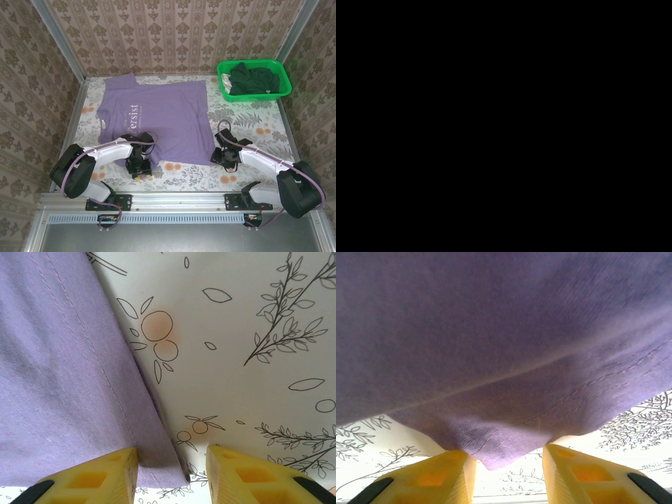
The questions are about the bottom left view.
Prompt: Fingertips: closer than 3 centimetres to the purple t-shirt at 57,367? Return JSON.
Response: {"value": false}

